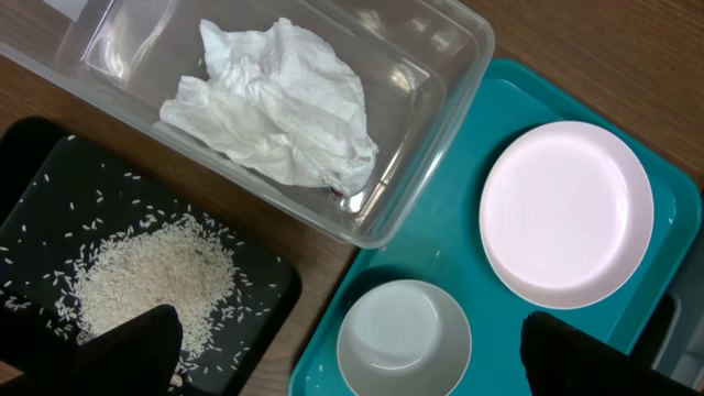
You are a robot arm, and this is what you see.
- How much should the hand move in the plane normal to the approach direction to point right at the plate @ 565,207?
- Right by 22.4 centimeters, down by 10.0 centimeters
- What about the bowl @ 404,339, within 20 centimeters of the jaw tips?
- No
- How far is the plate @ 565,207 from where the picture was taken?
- 37.3 centimeters
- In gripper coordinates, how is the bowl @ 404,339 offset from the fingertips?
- Right by 5.2 centimeters, down by 21.1 centimeters, forward by 18.8 centimeters
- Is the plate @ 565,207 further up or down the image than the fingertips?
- Up
